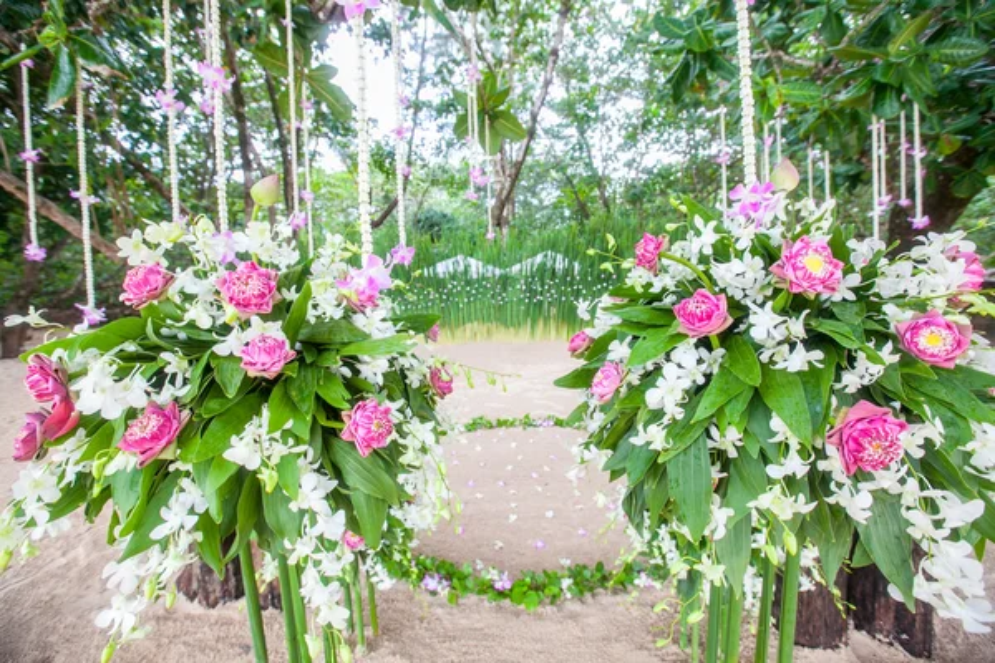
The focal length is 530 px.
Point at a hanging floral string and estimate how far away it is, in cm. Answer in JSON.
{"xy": [83, 214], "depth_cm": 99.6}
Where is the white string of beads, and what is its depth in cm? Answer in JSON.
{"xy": [364, 138], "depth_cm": 72.7}
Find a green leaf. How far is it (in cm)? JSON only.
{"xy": [889, 544], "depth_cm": 57.1}
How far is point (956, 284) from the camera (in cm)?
58.4
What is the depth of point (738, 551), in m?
0.61
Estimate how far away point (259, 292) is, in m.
0.61
